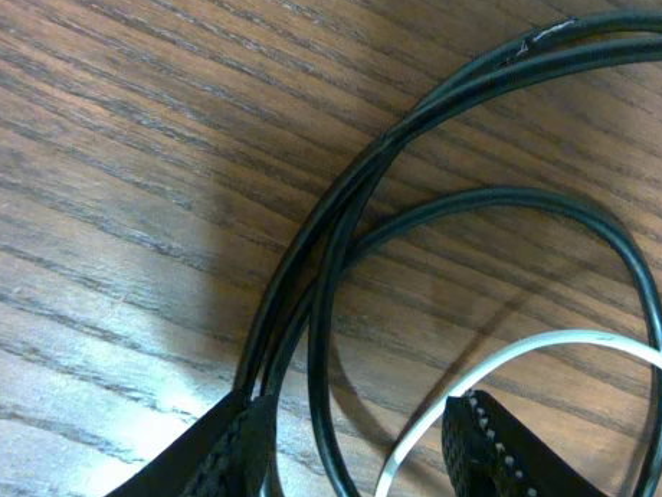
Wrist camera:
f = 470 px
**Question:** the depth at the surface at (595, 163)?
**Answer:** 112 mm

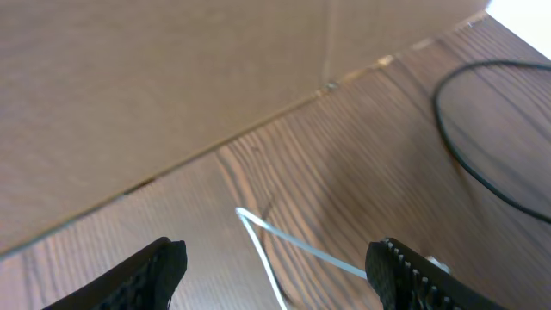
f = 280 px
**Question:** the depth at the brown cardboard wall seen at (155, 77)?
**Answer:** 180 mm

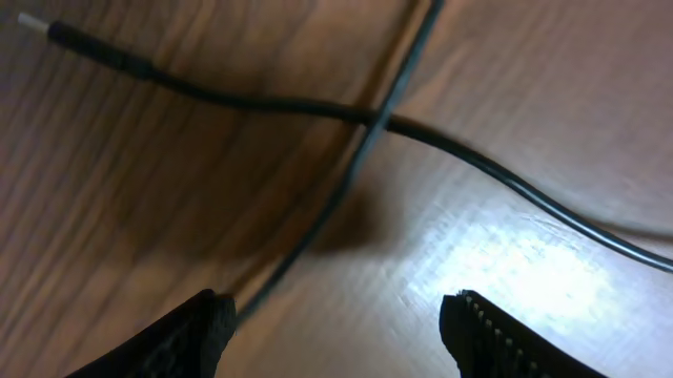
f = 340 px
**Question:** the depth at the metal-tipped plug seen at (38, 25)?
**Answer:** 116 mm

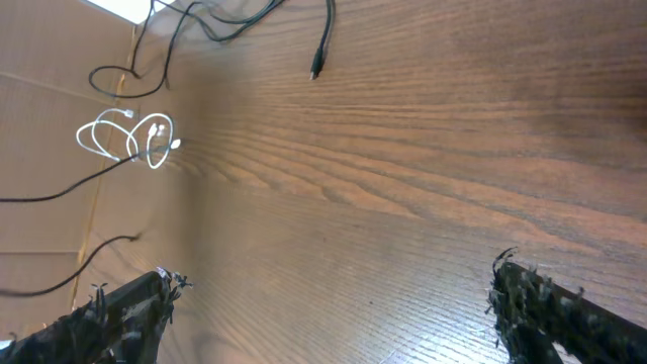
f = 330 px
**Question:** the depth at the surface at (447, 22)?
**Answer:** 259 mm

